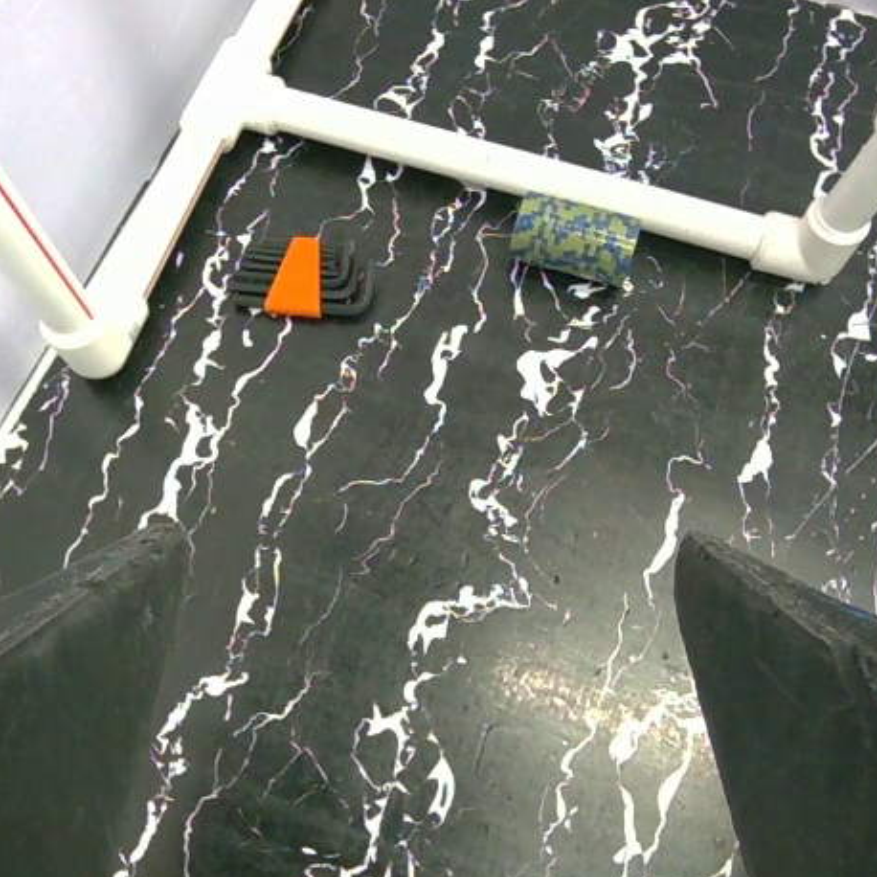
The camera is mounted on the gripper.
the blue-yellow chip roll at (x=577, y=242) left/right of gripper - right
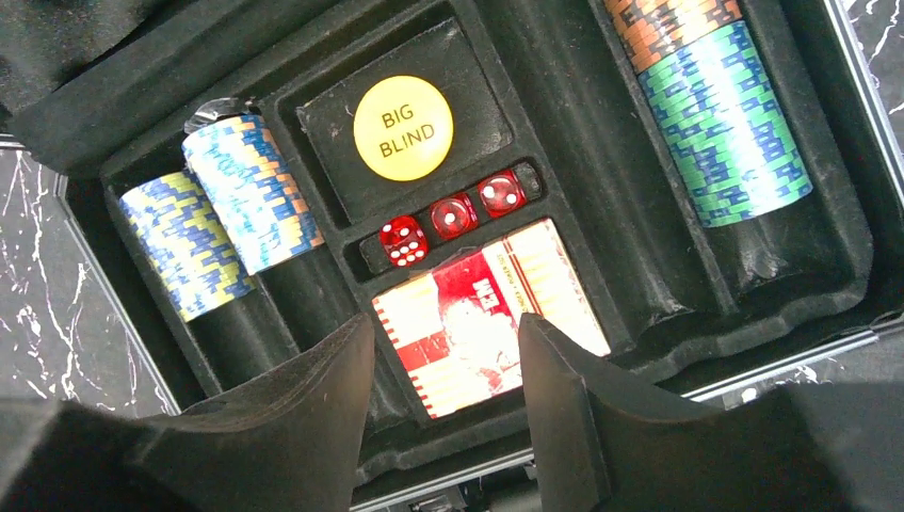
the red-yellow card box at (x=485, y=315) left/right of gripper - right
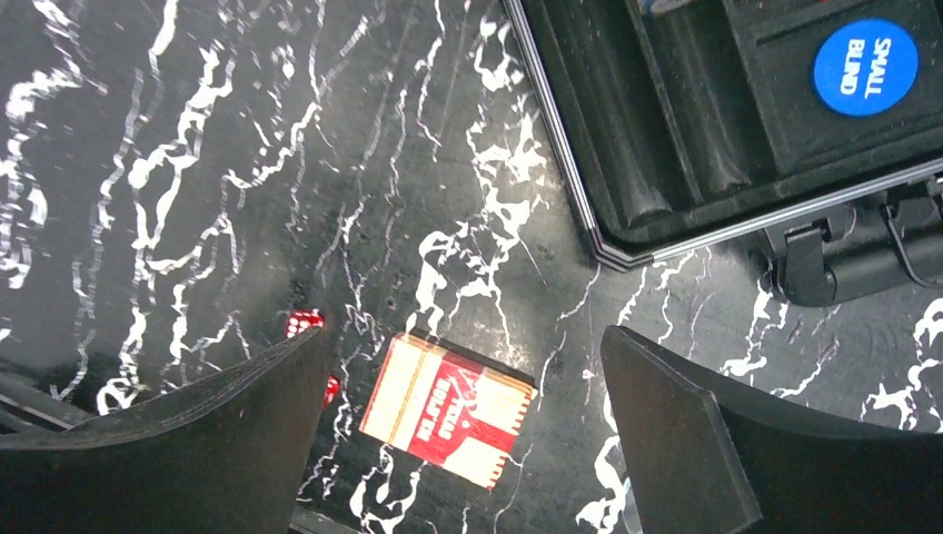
the blue round disc at (x=865, y=68) left/right of gripper - right
